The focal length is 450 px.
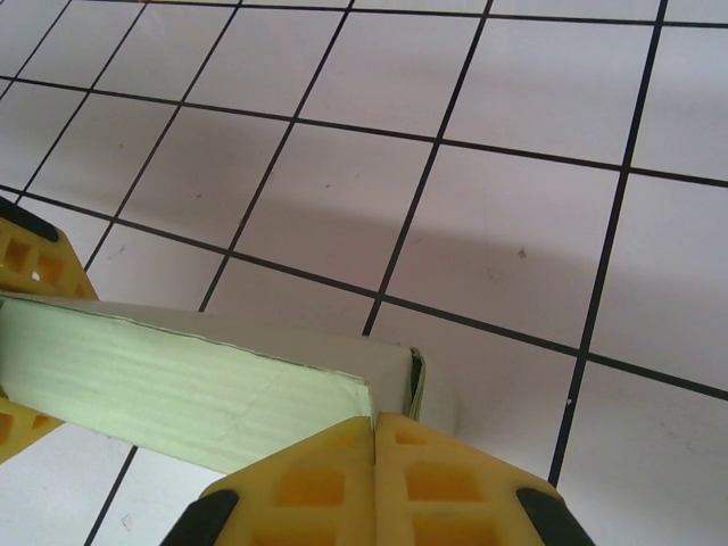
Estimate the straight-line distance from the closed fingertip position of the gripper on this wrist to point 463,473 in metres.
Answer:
0.027

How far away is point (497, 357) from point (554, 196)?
0.297ft

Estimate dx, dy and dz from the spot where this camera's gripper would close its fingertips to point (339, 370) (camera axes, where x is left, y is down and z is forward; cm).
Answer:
(0.7, -1.4, 0.8)

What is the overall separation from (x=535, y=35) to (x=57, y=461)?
374mm

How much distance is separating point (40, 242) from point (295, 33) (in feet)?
0.819

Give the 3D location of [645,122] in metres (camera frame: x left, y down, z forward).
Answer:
(-0.149, -0.082, 0.234)

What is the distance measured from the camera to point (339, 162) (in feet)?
0.905

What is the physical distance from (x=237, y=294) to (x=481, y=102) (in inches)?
7.17

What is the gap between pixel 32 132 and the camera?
36.7 centimetres

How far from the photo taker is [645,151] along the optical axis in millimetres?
228

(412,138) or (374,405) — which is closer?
(374,405)

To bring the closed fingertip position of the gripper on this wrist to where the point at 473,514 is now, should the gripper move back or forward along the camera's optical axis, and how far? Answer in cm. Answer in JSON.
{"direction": "back", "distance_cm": 3.6}

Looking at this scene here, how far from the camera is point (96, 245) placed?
303mm

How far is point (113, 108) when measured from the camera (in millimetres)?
352

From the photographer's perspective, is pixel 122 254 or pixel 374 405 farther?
pixel 122 254

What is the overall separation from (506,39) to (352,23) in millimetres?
111

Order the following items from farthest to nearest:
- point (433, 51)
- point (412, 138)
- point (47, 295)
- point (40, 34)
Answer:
1. point (40, 34)
2. point (433, 51)
3. point (412, 138)
4. point (47, 295)

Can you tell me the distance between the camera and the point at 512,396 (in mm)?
202

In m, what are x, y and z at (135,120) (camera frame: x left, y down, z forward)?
(0.174, -0.120, 0.340)

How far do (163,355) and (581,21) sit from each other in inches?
11.63

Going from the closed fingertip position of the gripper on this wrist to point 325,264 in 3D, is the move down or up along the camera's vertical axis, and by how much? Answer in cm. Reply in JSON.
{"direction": "up", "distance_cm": 4.2}

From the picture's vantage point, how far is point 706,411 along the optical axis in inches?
7.15

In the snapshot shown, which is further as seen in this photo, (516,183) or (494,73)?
(494,73)

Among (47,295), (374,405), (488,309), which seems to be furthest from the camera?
(488,309)

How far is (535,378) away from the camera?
20.3 cm

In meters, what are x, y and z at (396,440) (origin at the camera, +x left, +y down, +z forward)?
(-0.006, 0.029, 0.080)

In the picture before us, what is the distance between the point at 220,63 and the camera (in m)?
0.339
